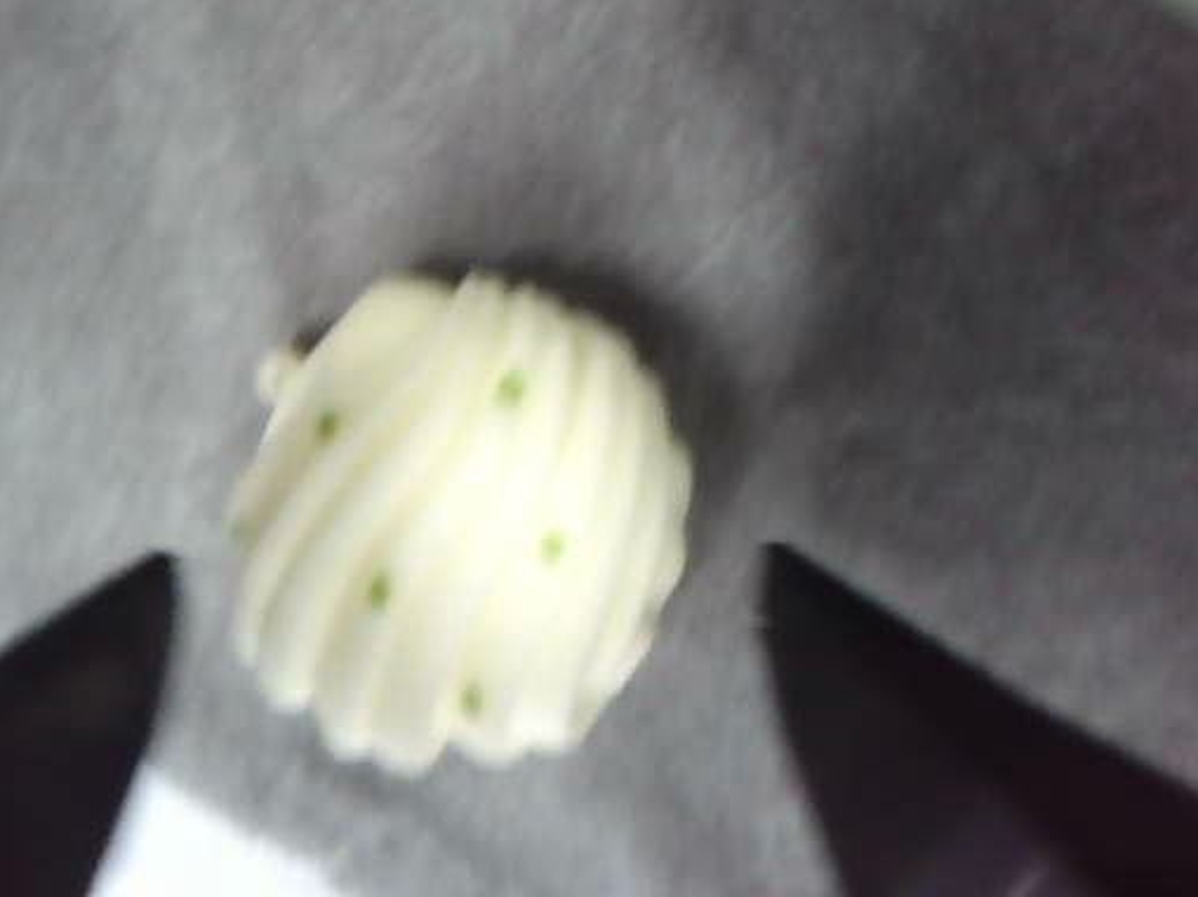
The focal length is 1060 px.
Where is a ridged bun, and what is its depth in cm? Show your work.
Position in the image: (460, 523)
Edge pixels: (399, 772), (516, 285)
Size in pixels = √((516 − 399)² + (772 − 285)²) = 501 px
True size ≈ 5.4 cm
Depth = focal length × true size ÷ size in pixels = 1060 × 5.4 ÷ 501 = 11.4 cm
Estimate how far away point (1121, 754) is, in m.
0.078
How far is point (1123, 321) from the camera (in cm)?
12.8
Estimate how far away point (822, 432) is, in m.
0.134
